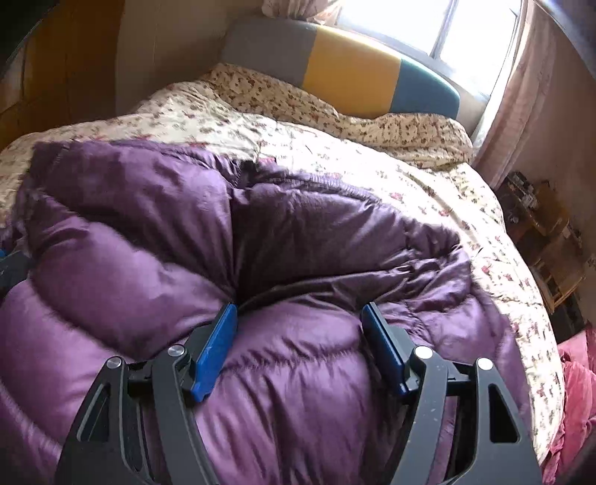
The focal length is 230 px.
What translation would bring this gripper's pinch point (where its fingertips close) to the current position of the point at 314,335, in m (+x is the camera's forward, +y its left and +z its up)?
(-0.034, -0.006, -0.001)

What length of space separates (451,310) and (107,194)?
0.708ft

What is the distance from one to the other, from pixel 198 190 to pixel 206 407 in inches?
4.15

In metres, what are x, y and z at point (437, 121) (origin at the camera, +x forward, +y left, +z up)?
(0.773, -0.636, 0.589)

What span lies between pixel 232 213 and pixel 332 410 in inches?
4.38

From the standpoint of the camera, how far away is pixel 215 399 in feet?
0.214

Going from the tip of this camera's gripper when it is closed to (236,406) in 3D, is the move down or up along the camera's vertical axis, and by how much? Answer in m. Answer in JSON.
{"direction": "down", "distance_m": 0.019}

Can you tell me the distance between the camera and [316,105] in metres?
0.724

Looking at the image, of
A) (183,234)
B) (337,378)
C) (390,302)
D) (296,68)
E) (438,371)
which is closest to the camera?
(438,371)

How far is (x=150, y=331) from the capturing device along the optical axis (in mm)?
79

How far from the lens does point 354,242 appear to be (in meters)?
0.135

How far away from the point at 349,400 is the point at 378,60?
1071 mm

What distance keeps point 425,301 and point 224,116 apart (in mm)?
612

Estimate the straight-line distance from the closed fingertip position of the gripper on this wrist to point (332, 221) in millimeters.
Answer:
58

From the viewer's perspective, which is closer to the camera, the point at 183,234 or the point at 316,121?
the point at 183,234

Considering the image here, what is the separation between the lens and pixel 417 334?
10.5 centimetres

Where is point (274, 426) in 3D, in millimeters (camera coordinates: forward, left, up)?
(65, 8, -64)

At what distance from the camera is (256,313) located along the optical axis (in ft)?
0.372

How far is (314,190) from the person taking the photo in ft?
0.487

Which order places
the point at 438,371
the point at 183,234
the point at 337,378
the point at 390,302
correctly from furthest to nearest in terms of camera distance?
the point at 390,302 → the point at 183,234 → the point at 337,378 → the point at 438,371

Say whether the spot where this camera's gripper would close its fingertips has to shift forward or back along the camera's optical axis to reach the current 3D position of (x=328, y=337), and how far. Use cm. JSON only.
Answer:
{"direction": "back", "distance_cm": 3.4}

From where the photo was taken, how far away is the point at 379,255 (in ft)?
0.455

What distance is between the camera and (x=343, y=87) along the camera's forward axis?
28.55 inches

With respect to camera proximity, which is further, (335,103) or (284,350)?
(335,103)

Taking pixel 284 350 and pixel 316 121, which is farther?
pixel 316 121

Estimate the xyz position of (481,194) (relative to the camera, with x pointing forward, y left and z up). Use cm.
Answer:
(64.7, -70.4, 21.5)

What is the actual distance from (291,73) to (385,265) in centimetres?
90.3
